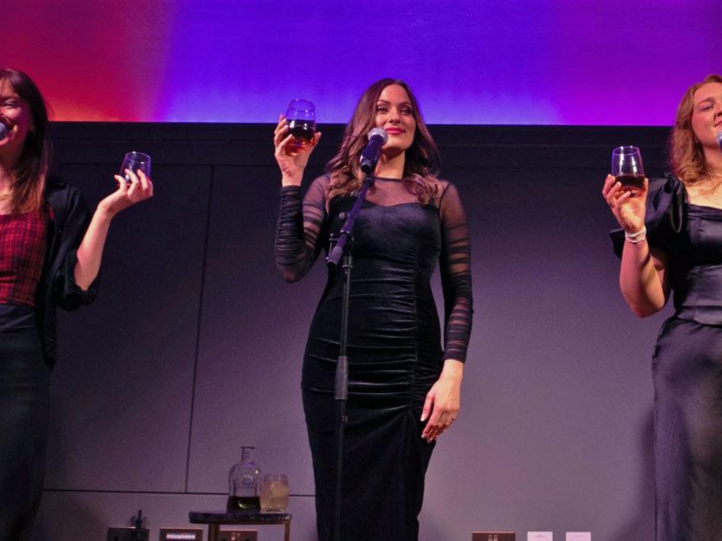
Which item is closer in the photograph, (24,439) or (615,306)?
(24,439)

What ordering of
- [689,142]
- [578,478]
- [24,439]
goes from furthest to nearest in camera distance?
[578,478] > [689,142] > [24,439]

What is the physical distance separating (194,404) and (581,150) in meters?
2.09

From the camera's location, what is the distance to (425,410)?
255 centimetres

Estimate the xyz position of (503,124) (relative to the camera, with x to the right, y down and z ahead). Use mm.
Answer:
(670, -686, 4439)

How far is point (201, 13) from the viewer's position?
14.6 ft

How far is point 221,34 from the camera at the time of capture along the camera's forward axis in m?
4.53

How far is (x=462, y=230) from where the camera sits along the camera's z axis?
111 inches

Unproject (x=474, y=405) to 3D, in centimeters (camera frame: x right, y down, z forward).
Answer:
(49, 59, 410)

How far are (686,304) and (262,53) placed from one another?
8.57 ft

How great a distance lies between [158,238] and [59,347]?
0.67 metres

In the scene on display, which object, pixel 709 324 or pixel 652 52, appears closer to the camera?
pixel 709 324

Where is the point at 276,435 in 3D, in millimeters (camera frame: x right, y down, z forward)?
(-372, 723, 4099)

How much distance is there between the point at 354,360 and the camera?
8.47 ft

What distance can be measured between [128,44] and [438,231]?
248 centimetres

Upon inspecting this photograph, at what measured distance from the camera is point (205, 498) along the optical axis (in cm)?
404

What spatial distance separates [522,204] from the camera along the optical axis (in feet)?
14.1

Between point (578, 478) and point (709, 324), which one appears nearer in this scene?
point (709, 324)

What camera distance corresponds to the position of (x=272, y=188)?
14.4ft

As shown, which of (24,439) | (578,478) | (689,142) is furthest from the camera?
(578,478)

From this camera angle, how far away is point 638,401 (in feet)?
13.4

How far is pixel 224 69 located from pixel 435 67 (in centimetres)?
103

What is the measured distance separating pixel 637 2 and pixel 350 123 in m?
2.02
